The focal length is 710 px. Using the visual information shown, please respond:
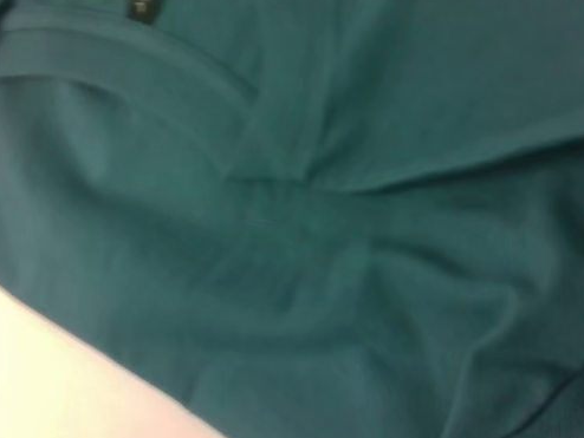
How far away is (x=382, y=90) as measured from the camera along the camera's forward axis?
248 millimetres

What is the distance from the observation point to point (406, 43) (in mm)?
244

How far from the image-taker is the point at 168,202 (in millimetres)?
288

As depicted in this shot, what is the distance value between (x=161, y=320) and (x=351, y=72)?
0.380 ft

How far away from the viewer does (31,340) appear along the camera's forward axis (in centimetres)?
31.1

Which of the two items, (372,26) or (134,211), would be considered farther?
(134,211)

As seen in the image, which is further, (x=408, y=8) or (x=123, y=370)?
(x=123, y=370)

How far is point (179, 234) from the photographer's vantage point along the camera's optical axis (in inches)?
11.18

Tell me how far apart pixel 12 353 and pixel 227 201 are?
0.12m

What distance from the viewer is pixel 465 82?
9.30 inches

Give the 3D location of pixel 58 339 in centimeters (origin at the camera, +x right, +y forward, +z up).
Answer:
(-9.8, 30.3, -5.1)

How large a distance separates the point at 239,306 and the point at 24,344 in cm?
11.1

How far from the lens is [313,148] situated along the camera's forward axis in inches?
10.04

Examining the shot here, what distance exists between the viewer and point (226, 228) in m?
0.28

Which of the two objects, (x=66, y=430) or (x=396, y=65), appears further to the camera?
(x=66, y=430)

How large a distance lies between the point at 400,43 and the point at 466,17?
0.02 meters

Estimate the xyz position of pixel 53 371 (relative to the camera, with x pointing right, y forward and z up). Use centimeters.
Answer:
(-10.0, 30.2, -6.4)

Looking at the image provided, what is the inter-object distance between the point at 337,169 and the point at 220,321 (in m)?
0.07

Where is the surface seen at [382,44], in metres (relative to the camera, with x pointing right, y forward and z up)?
(0.031, 0.247, 0.060)

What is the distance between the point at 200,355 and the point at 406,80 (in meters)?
0.12

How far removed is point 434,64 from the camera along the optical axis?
240 mm
